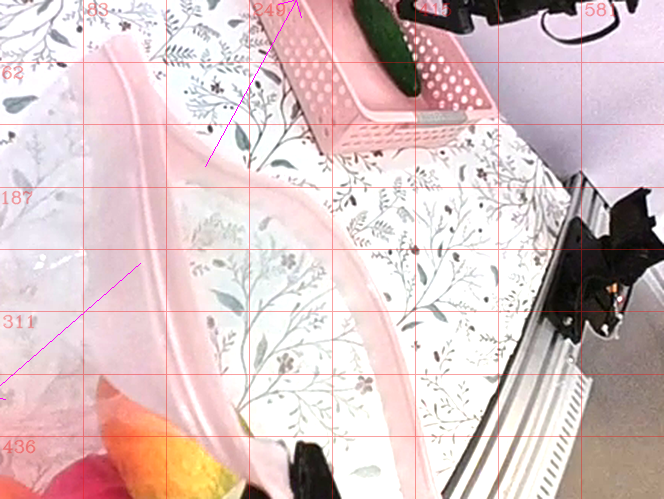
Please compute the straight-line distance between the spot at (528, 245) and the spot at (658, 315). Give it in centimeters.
Roughly 33.9 cm
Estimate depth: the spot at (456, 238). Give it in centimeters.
Roughly 55.3 cm
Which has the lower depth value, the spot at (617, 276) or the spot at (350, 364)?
The spot at (350, 364)
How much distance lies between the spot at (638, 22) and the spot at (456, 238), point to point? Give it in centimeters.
Roughly 41.9 cm
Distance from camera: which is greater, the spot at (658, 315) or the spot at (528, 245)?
The spot at (658, 315)
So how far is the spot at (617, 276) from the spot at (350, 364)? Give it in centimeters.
Roughly 36.4 cm
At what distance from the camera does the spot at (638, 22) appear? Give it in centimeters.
Roughly 58.8 cm
